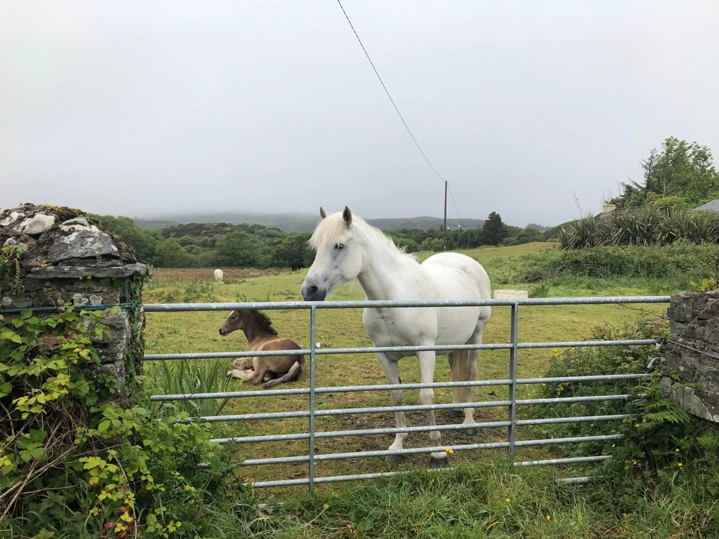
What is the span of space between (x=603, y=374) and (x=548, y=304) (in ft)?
6.28

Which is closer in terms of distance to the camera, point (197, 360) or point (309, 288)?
point (309, 288)

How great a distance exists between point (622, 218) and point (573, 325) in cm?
1292

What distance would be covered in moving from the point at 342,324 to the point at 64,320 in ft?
27.4

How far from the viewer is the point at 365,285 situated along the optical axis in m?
3.86

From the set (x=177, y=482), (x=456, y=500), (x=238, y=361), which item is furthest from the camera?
(x=238, y=361)

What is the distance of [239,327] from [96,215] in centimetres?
452

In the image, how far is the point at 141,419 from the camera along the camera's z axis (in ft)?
7.64

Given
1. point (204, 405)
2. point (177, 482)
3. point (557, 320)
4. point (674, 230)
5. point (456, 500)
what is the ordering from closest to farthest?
point (177, 482) < point (456, 500) < point (204, 405) < point (557, 320) < point (674, 230)

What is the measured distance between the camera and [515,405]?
3459 mm

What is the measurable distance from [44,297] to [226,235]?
1653 inches

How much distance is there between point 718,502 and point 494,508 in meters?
1.40

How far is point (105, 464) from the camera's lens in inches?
80.9

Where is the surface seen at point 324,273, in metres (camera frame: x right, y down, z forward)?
(-0.28, 0.03, 3.42)

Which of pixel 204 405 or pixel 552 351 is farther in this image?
pixel 552 351

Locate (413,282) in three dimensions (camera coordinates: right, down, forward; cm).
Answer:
(50, 12, 404)

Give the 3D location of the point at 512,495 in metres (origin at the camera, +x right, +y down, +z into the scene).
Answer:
(1.02, 1.51, 2.89)

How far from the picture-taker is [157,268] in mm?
29797

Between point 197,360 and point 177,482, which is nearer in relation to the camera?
point 177,482

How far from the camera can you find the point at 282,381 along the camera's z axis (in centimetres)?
601

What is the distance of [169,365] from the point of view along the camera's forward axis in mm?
4633

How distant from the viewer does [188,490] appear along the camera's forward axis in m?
2.33

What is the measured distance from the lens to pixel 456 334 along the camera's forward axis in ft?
14.2
